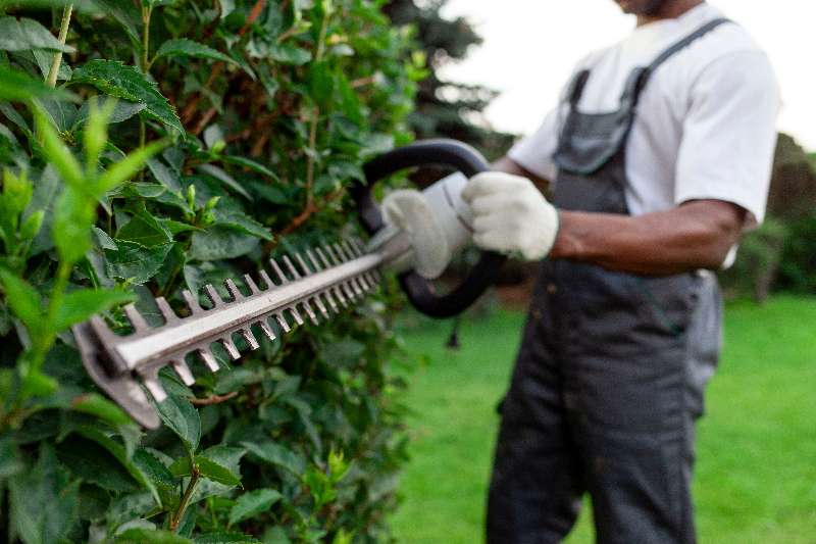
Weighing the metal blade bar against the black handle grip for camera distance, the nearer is the metal blade bar.
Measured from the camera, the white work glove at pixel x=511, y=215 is 165 centimetres away.
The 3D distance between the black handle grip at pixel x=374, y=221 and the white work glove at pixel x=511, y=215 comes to 22 centimetres.
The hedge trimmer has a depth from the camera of 122 centimetres.
